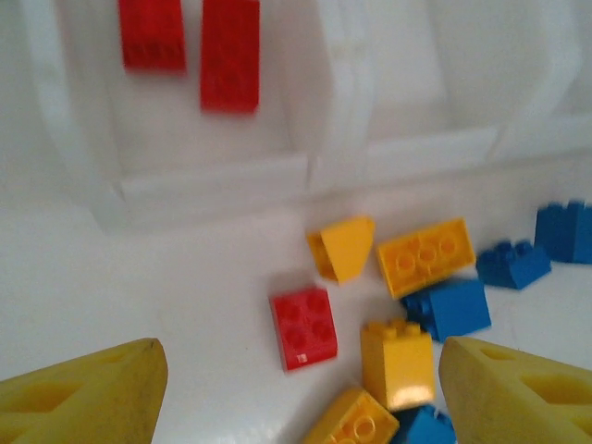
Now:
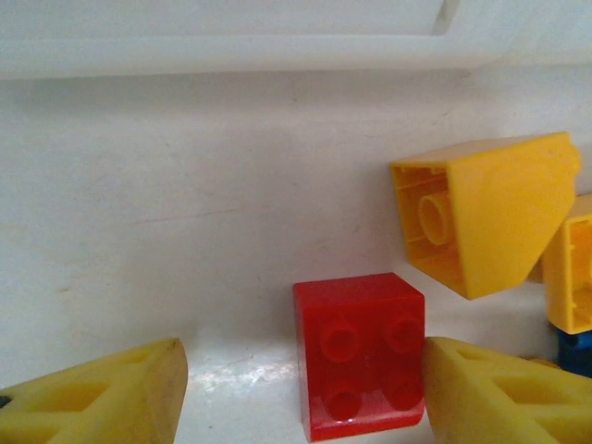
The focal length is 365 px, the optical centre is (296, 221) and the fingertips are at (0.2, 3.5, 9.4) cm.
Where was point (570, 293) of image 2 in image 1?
[388, 277]
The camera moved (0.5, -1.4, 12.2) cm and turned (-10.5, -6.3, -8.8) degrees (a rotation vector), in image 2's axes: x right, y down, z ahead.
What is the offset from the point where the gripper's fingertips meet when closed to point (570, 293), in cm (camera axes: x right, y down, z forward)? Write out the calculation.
Match in image 1: (388, 277)
Lens distortion: small
With the camera's turn undone = (388, 277) rotated by (10.5, 6.3, 8.8) degrees = (425, 227)
Disparity in x = 425 - 570 = -145 px
Pixels from centre = 425 - 296 = 129 px
Depth = (focal length * move right - pixels from centre * move ahead) / disparity = (365 * 0.5 - 129 * 12.2) / (-145) = (182.5 - 1573.8) / (-145) = -1391.3 / (-145) = 9.6 cm
Right of the camera = (x - centre x) * depth / focal length = (570 - 296) * 9.6 / 365 = 7.2 cm
Down from the camera = (y - centre y) * depth / focal length = (293 - 221) * 9.6 / 365 = 1.9 cm
Offset = (right, down, depth) - fingertips = (7.2, 1.9, 9.6) - (0.2, 3.5, 9.4) = (7.0, -1.6, 0.2) cm
If I closed now, would that point be between the fingertips? no
